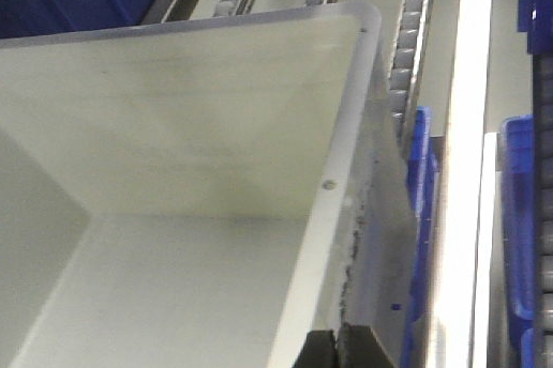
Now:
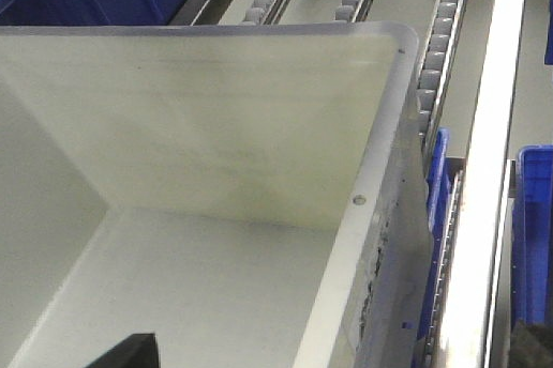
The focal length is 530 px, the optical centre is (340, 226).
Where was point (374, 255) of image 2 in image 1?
[350, 239]
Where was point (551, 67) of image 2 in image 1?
[524, 35]
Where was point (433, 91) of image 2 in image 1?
[408, 70]
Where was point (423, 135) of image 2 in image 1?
[402, 115]
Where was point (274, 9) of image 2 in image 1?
[244, 1]
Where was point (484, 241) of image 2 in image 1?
[468, 216]
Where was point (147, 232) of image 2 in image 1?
[131, 237]
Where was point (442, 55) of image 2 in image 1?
[414, 32]
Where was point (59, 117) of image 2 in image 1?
[28, 128]
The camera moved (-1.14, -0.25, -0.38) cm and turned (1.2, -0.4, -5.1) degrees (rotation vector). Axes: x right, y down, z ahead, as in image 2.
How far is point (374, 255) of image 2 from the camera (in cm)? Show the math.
Match in image 1: (350, 239)
Lens distortion: small
Corrected for the turn = (350, 239) rotated by (-1.2, 0.4, 5.1) degrees = (352, 251)
Shift in x = 352 - 374 = -22 px
Pixels from centre = 352 - 340 = 12 px
Depth = (focal length × move right - pixels from centre × move ahead) / shift = (530 × (-1.14) - 12 × (-0.38)) / (-22) = (-604.2 - (-4.56)) / (-22) = -599.64 / (-22) = 27.3 cm
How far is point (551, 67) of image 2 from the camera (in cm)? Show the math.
Match in image 1: (524, 35)
Lens distortion: small
Corrected for the turn = (524, 35) rotated by (-1.2, 0.4, 5.1) degrees = (543, 64)
Shift in x = 543 - 551 = -8 px, too small to triangulate
Depth ≈ 65.8 cm
